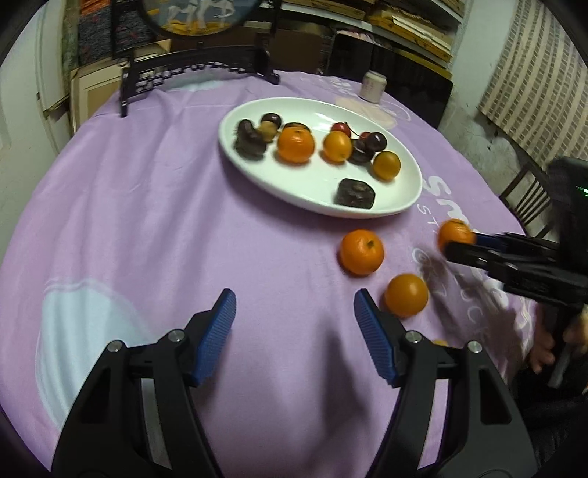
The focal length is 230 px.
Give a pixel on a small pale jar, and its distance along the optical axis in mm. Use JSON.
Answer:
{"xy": [372, 86], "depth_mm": 494}

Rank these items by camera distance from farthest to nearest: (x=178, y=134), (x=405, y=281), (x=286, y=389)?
1. (x=178, y=134)
2. (x=405, y=281)
3. (x=286, y=389)

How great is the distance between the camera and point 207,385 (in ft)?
0.349

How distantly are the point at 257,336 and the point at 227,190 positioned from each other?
0.136 meters

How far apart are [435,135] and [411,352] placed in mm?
589

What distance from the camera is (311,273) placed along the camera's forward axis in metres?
0.174

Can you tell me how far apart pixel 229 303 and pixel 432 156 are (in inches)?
17.87

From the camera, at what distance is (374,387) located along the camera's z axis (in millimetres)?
122

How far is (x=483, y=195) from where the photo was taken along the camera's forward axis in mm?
337

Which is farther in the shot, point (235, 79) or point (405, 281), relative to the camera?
point (235, 79)

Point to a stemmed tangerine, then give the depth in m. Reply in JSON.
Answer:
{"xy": [454, 233], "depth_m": 0.162}

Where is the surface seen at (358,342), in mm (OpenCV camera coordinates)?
(46, 78, 143)

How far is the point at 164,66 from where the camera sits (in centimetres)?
32.9

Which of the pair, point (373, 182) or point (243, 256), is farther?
point (373, 182)

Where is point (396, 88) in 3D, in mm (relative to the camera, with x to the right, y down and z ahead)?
(802, -1138, 1372)

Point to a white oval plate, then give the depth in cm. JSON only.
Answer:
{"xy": [400, 194], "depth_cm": 24.2}

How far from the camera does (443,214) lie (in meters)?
0.265

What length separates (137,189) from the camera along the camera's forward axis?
0.188 meters

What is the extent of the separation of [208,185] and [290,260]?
10.5 cm

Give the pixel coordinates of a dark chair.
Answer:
[525, 198]

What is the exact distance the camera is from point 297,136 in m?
0.226
